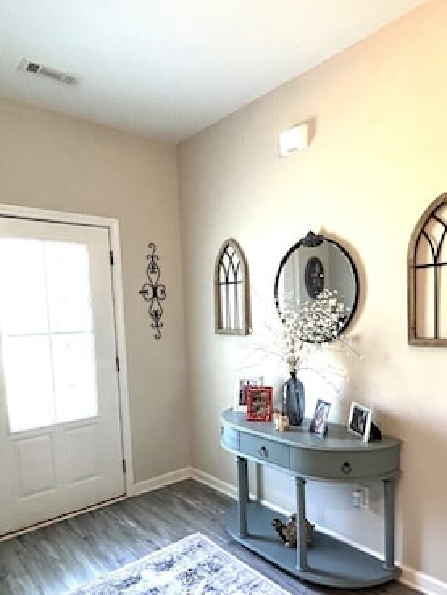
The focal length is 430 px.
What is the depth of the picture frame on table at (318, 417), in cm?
233.3
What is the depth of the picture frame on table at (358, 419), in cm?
222.9
